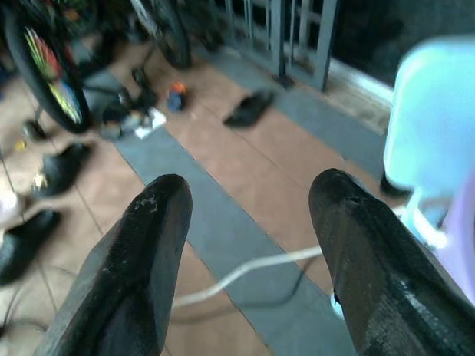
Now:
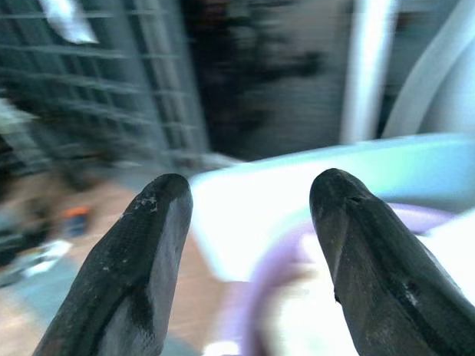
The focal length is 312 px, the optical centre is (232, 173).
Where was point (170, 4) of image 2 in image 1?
out of view
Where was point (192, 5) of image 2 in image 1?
out of view
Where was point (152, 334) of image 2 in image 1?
on the gripper
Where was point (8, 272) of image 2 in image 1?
[112, 130]
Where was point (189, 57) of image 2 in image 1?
out of view
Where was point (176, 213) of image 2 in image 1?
on the gripper
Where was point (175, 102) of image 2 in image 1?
out of view
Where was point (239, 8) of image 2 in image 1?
out of view
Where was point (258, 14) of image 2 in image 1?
out of view
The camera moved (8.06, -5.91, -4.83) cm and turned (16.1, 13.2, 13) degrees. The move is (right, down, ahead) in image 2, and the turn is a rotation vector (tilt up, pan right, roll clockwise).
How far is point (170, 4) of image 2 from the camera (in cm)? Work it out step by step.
Same point in image 1: out of view, so can't triangulate
Depth ≈ 91.4 cm
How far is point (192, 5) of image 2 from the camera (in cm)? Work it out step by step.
Same point in image 1: out of view, so can't triangulate
Depth ≈ 93.0 cm
